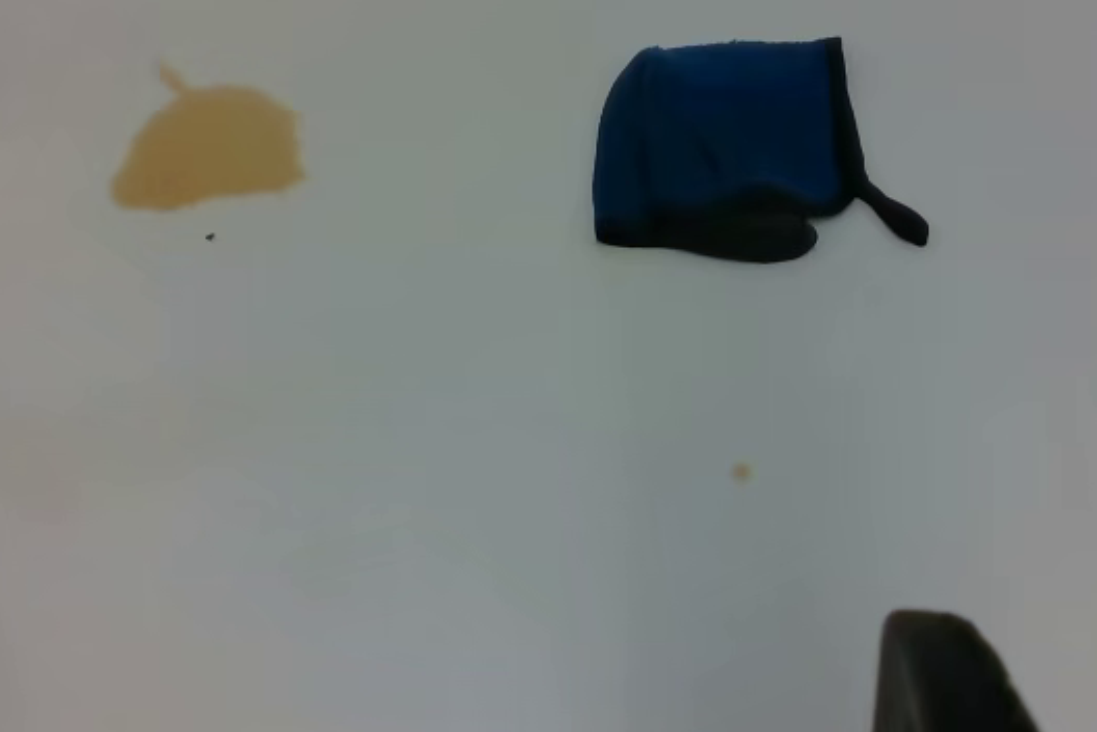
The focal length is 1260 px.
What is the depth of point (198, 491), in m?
0.518
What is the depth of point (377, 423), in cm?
53.2
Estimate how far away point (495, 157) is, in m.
0.607
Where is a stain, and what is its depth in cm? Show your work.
Pixel: (223, 140)
Edge pixels: (138, 134), (301, 178)
Span in pixels = √((301 − 138)² + (178 − 134)²) = 169 px
Actual span ≈ 8.6 cm
Depth = focal length × actual span / span in pixels = 1260 × 8.6 / 169 = 64.1 cm
